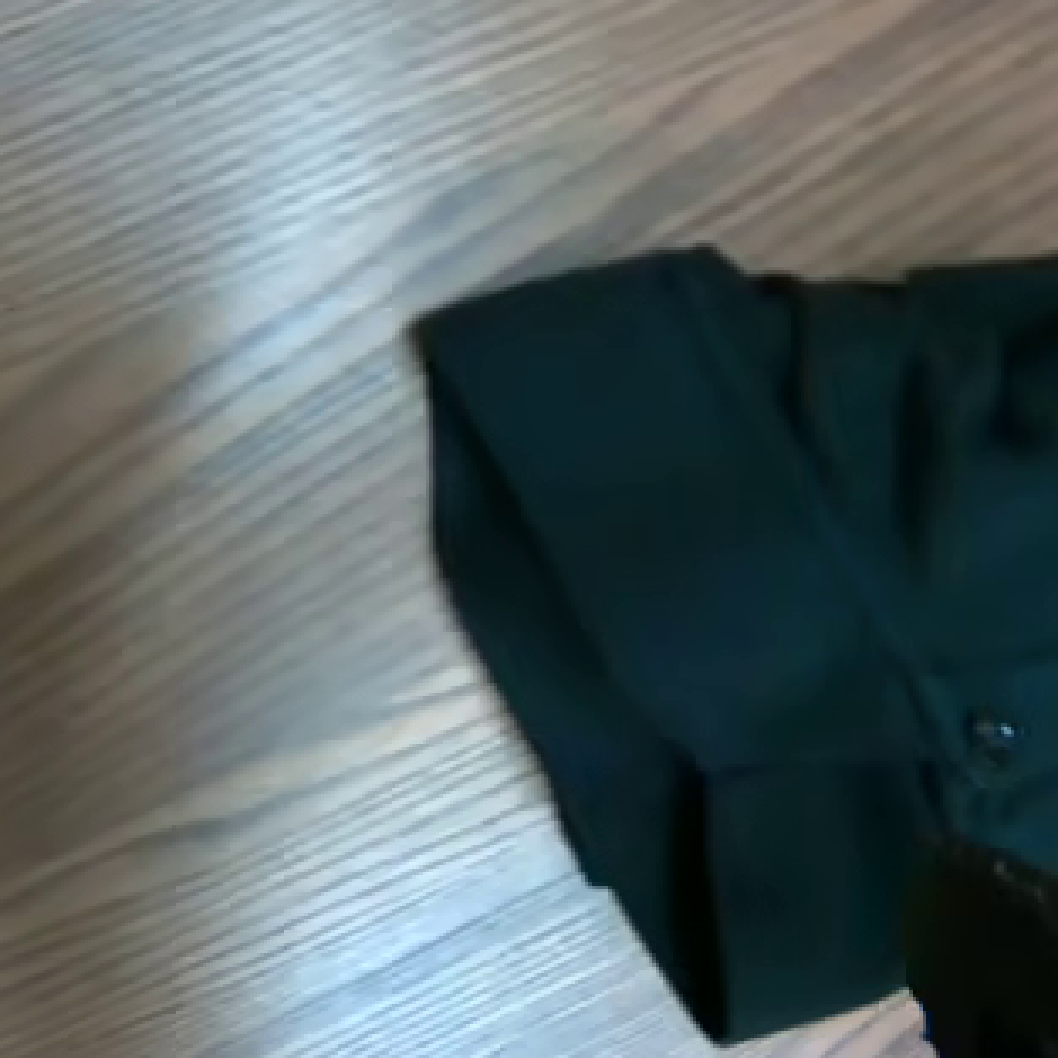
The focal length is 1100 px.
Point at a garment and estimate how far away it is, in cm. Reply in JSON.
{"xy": [846, 562], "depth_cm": 24.8}
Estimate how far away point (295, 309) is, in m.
0.282
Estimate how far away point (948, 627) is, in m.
0.248
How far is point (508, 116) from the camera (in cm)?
28.5
